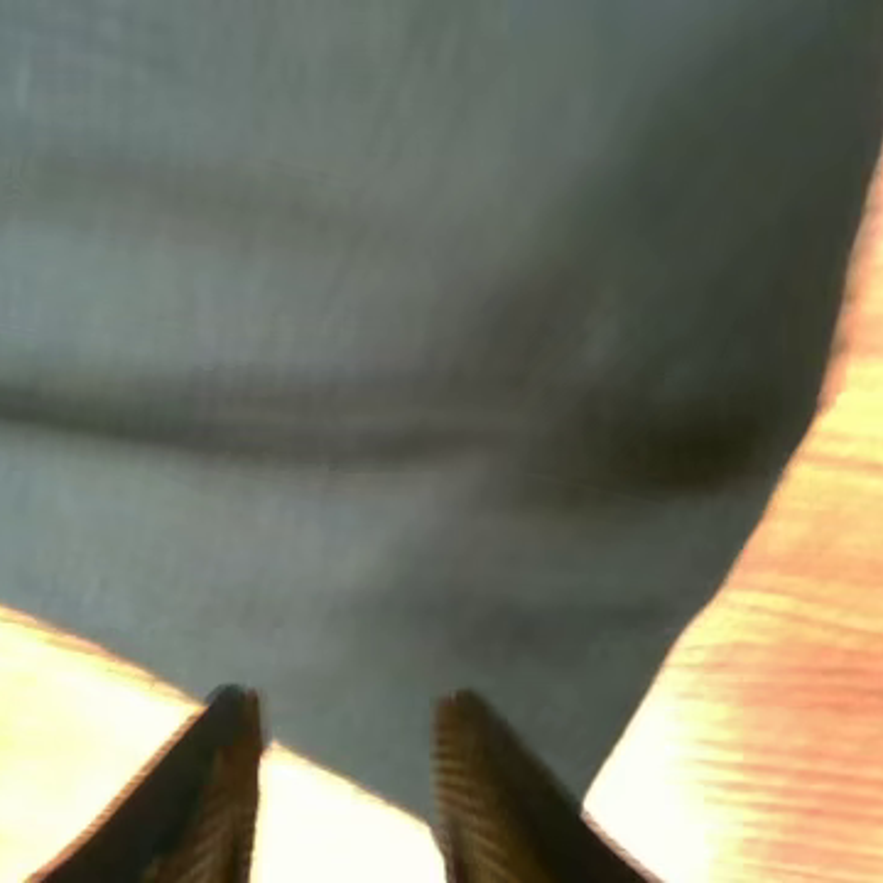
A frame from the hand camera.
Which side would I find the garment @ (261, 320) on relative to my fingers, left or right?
left
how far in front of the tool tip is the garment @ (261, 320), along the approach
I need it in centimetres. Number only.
8.7
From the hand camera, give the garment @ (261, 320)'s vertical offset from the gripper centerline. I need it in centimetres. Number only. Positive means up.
2.5
